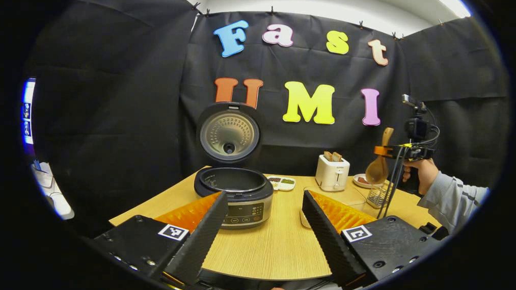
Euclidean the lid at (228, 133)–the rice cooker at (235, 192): 24 centimetres.
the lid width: 21 centimetres.
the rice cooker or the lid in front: The rice cooker.
